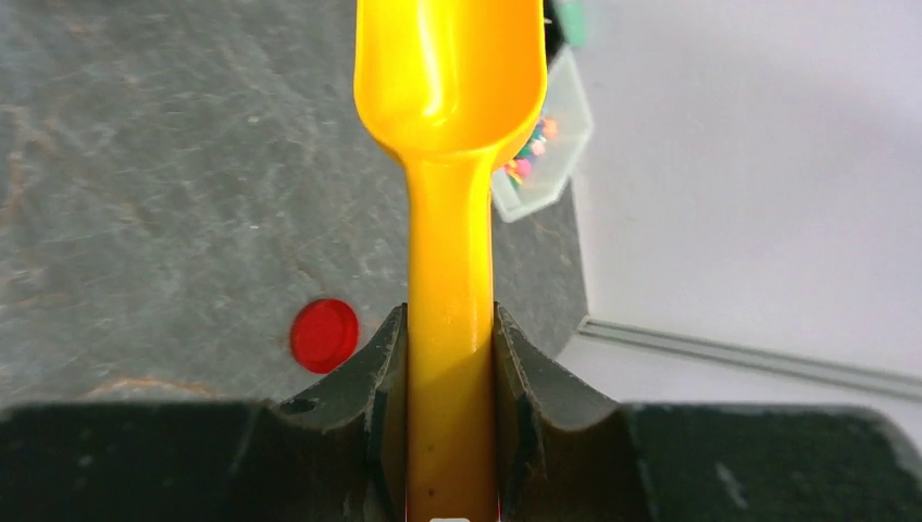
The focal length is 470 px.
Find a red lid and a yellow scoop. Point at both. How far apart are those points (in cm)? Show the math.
Red lid: at (324, 328), depth ≈ 40.6 cm
Yellow scoop: at (449, 53), depth ≈ 15.2 cm
Gap in the image plane ≈ 16.8 cm
Depth gap = 40.6 - 15.2 = 25.4 cm
Total distance = √(gap in the image plane² + depth gap²) = √(16.8² + 25.4²) = 30.5 cm
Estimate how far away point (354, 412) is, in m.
0.07
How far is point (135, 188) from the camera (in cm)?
29.5
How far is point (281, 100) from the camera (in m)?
0.36
